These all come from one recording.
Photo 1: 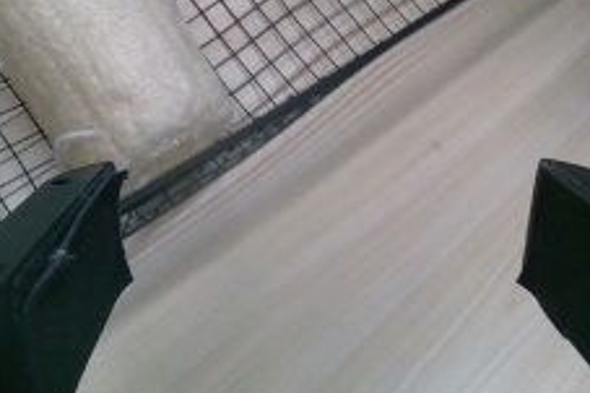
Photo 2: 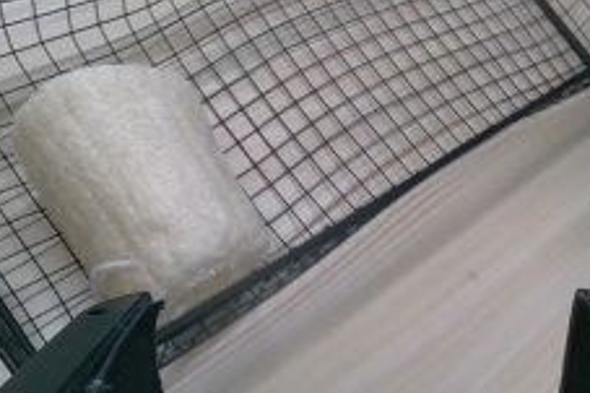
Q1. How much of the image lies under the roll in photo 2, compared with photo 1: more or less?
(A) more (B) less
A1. (B) less

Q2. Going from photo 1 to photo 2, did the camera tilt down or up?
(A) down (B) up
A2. (B) up

